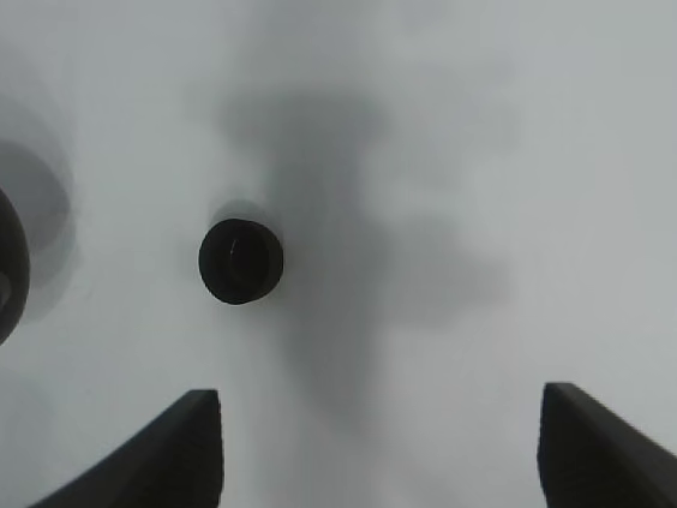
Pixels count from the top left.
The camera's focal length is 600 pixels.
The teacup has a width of 4.6 centimetres.
